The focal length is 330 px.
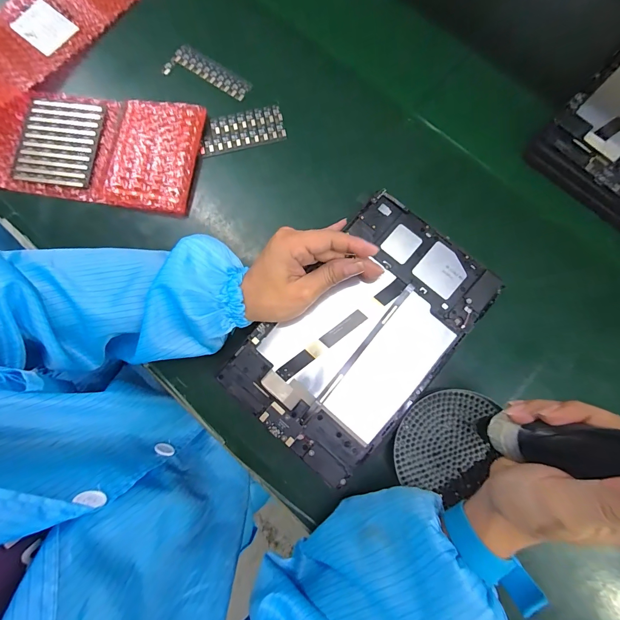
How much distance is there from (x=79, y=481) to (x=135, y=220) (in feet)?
0.818

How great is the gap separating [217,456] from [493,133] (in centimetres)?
48.1

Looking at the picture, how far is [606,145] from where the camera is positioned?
328 millimetres

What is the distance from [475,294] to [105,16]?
0.509 metres

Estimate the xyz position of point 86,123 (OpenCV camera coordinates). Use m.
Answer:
(-0.246, -0.206, 0.362)

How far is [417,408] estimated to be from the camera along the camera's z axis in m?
0.308

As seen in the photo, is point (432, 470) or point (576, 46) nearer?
point (432, 470)

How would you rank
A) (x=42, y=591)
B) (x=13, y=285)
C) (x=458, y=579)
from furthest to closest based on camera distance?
(x=13, y=285), (x=458, y=579), (x=42, y=591)

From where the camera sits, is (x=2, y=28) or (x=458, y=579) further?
(x=2, y=28)

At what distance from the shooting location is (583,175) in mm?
327

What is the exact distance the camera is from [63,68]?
0.373 m

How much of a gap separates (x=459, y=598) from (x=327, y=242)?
24.9 centimetres

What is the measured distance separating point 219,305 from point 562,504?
0.255 meters

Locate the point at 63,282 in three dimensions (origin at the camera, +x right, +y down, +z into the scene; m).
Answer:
(-0.202, -0.023, 0.269)

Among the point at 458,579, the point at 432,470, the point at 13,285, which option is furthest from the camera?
the point at 432,470

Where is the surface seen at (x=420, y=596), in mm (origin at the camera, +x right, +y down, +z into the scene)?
(72, 187, 214)

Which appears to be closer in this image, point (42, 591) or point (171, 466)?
point (42, 591)

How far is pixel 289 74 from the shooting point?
405 millimetres

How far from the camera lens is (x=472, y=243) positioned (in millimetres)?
340

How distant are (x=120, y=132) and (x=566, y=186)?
475 millimetres

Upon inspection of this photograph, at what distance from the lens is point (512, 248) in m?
0.338

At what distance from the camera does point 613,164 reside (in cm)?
32.2

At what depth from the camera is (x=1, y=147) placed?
363 mm
